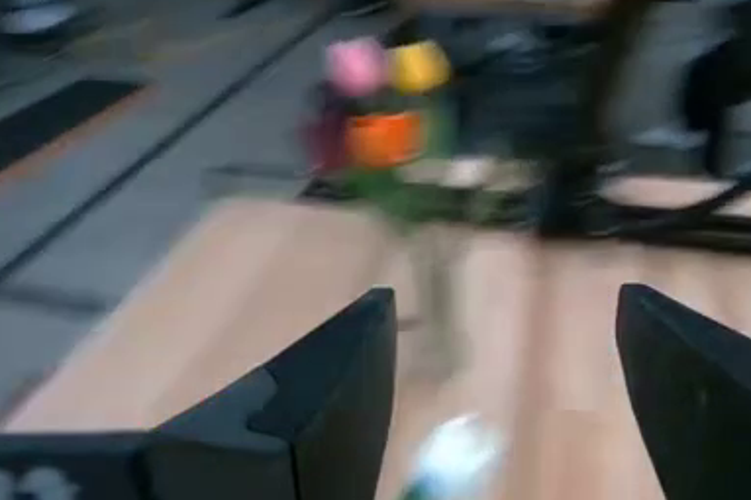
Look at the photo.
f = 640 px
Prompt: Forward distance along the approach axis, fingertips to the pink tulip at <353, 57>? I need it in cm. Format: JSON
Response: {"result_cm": 41.6}

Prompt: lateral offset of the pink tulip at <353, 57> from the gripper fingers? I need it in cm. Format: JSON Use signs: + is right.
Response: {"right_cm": -9.2}

